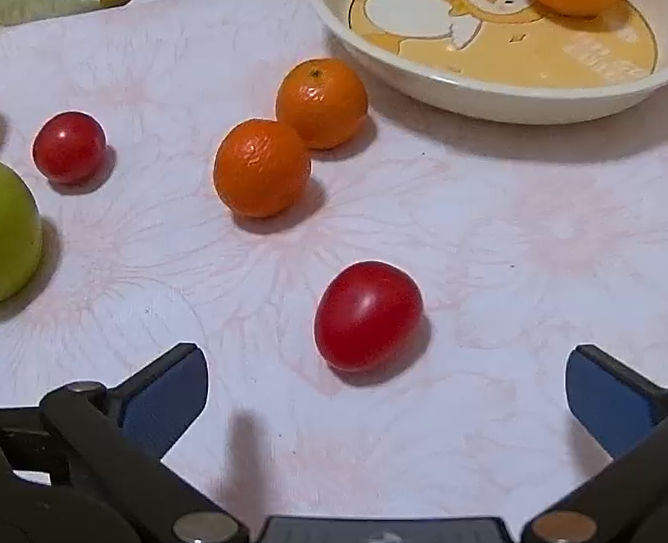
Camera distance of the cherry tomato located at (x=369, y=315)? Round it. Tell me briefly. Looking through the camera, the cherry tomato located at (x=369, y=315) is about 7 inches away.
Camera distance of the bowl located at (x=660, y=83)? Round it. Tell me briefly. Looking through the camera, the bowl located at (x=660, y=83) is about 8 inches away.
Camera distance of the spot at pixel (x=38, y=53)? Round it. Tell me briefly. Looking through the camera, the spot at pixel (x=38, y=53) is about 12 inches away.
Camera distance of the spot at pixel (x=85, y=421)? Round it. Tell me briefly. Looking through the camera, the spot at pixel (x=85, y=421) is about 3 inches away.
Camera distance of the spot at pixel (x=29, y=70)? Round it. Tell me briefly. Looking through the camera, the spot at pixel (x=29, y=70) is about 12 inches away.
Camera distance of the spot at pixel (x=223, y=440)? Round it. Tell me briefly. Looking through the camera, the spot at pixel (x=223, y=440) is about 7 inches away.
